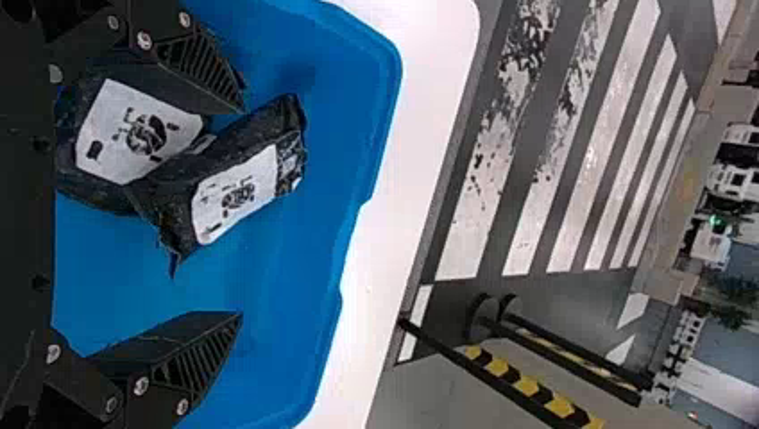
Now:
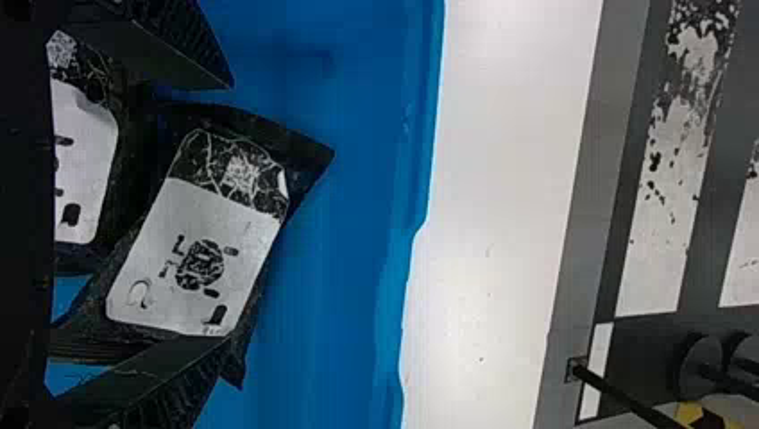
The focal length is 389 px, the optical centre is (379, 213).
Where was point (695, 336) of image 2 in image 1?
[483, 296]
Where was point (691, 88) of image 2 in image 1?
[509, 108]
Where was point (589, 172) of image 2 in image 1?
hidden
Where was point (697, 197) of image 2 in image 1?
[500, 192]
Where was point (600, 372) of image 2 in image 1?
[418, 323]
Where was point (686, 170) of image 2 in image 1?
[496, 171]
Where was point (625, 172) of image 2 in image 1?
[457, 165]
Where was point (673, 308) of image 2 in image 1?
[474, 275]
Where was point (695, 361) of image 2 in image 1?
[481, 315]
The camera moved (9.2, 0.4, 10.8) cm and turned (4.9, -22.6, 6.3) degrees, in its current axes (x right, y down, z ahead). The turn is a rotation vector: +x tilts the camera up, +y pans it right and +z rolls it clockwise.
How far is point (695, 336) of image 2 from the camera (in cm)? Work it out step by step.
In image 1: (483, 296)
Lens distortion: small
Without the rotation = (483, 296) rotated by (-4.9, 22.6, -6.3) degrees = (698, 330)
Parallax in y = 330 - 336 = -6 px, too small to triangulate
Estimated depth ≈ 180.1 cm
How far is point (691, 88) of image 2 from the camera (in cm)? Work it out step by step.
In image 1: (509, 108)
Lens distortion: small
Without the rotation = (509, 108) rotated by (-4.9, 22.6, -6.3) degrees = (696, 96)
Parallax in y = 96 - 88 = 8 px, too small to triangulate
Estimated depth ≈ 150.9 cm
